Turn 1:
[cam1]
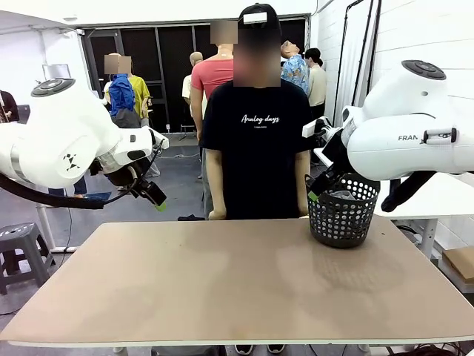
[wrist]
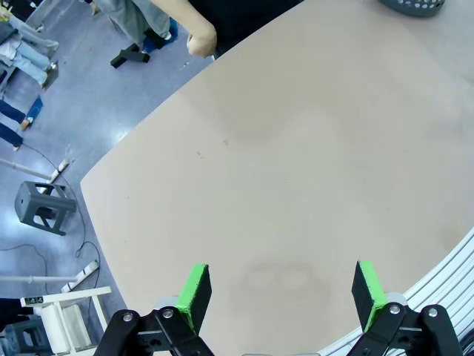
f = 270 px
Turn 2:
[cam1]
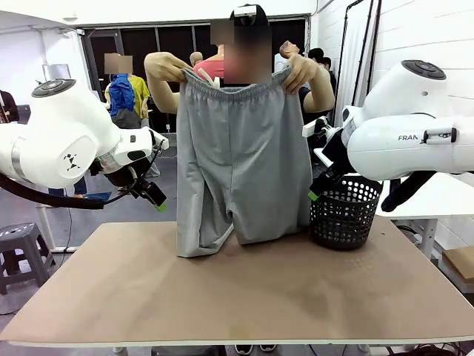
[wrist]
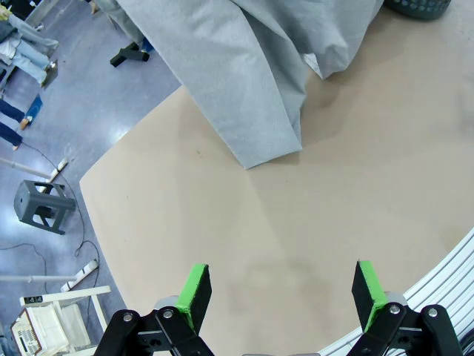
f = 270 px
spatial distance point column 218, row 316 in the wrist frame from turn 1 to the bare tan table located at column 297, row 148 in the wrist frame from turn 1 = 12.8 inches.
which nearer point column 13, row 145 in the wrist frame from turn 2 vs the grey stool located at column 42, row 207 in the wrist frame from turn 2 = The grey stool located at column 42, row 207 in the wrist frame from turn 2.
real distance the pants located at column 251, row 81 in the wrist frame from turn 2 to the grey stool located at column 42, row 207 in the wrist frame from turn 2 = 79.9 inches.
